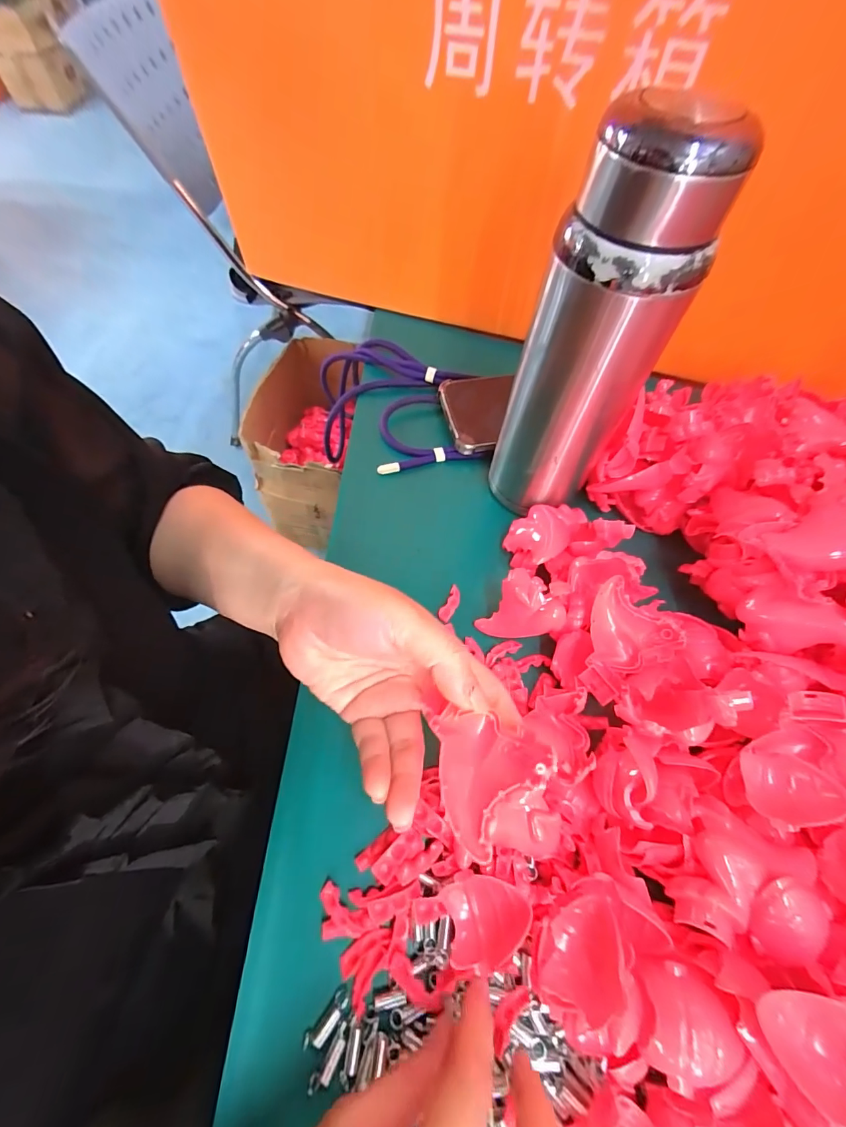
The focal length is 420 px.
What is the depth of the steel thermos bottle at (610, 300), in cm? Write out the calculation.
Opposite edges: (699, 93), (518, 512)
Actual size ≈ 29.5 cm
Apparent size = √((699 − 518)² + (512 − 93)²) = 456 px
Distance from the camera = focal length × actual size / apparent size = 420 × 29.5 / 456 = 27.2 cm
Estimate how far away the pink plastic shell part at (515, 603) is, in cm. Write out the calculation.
Opposite edges: (474, 622), (565, 622)
Actual size ≈ 6.5 cm
Apparent size = 565 − 474 = 91 px
Distance from the camera = focal length × actual size / apparent size = 420 × 6.5 / 91 = 30.0 cm
